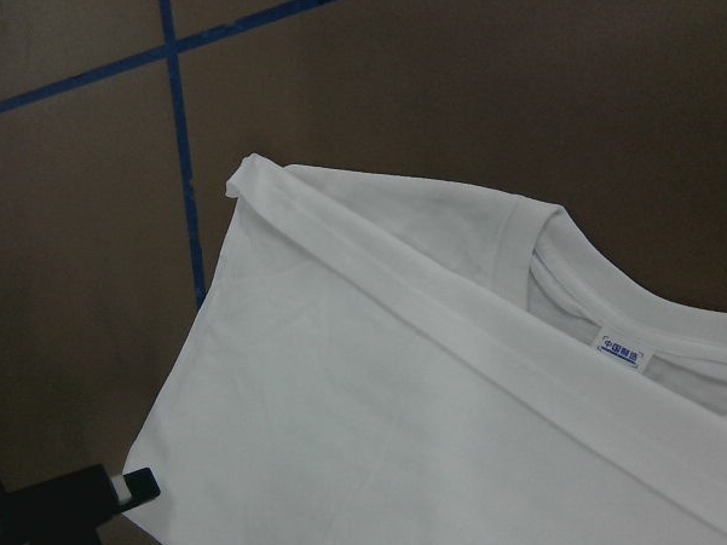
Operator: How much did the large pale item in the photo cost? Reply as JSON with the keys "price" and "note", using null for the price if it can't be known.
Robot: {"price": null, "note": "The photo can't show what it cost."}
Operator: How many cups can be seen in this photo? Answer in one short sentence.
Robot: There are no cups in the photo.
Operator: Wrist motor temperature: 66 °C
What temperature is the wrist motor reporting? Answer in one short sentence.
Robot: The wrist motor is reporting 66 °C.
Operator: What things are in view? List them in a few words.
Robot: White T-shirt, neck label, brown surface with blue lines, black gripper tip
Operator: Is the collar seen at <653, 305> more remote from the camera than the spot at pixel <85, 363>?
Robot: no
